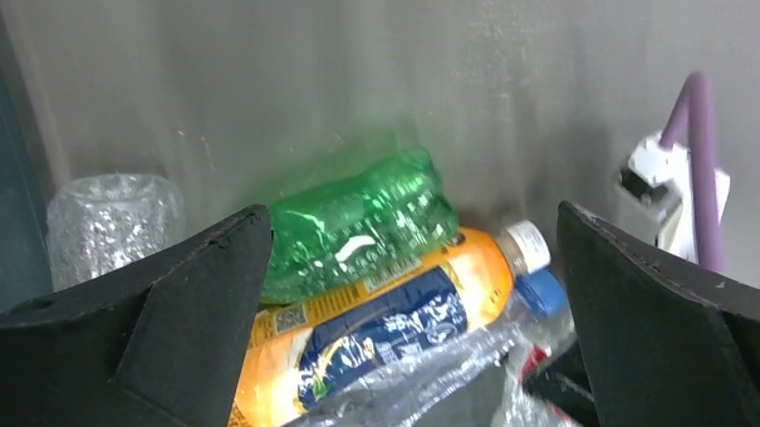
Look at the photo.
The fingertips would draw level with the green plastic bottle after a forward move of 5.6 cm.
Relative to the jaws, the side-to-side position of the green plastic bottle is 3.8 cm left.
